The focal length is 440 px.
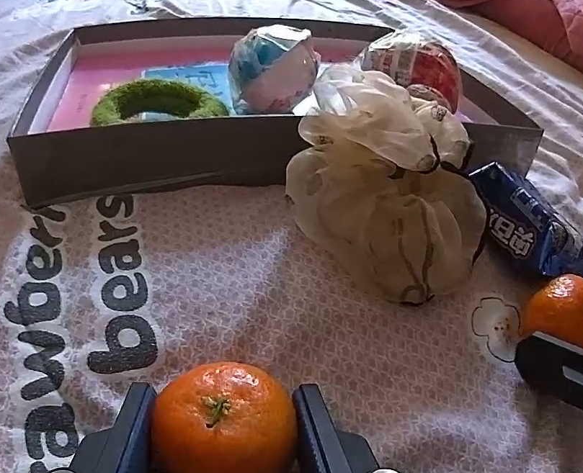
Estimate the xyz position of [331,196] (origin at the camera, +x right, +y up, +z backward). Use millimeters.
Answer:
(15, 14, -160)

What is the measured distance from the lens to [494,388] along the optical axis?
0.464ft

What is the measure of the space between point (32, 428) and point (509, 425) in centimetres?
15.3

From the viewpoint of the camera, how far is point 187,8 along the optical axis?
18.78 inches

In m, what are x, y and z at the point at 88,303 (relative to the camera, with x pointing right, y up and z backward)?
(-0.069, -0.022, -0.139)

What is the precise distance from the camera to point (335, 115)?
0.523ft

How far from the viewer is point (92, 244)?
0.163 m

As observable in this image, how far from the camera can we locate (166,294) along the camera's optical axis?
149mm

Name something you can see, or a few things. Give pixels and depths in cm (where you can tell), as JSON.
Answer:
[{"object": "drawstring bag", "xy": [388, 220], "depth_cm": 16.1}, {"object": "box", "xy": [164, 155], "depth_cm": 19.0}, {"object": "ring", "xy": [157, 105]}]

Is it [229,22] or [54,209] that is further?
[229,22]

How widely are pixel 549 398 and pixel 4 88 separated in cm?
38.7

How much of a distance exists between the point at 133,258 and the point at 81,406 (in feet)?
0.206

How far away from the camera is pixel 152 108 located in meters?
0.242

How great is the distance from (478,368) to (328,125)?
0.103 metres

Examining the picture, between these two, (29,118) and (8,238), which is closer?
(8,238)

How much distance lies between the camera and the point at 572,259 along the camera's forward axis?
0.175 m

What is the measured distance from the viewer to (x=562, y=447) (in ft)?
0.405

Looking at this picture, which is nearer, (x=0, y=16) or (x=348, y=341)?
(x=348, y=341)
